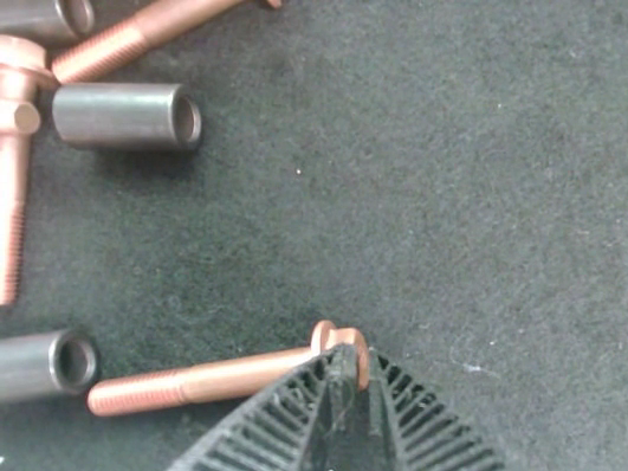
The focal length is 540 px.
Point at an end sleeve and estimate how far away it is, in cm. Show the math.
Pixel: (47, 361)
Opposite edges: (44, 334), (51, 396)
Span in the image = √((51 − 44)² + (396 − 334)²) = 62 px
Real span ≈ 1.7 cm
Depth = focal length × real span / span in the image = 540 × 1.7 / 62 = 14.8 cm
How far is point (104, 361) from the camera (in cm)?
15.6
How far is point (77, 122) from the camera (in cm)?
15.1
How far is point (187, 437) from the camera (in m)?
0.151
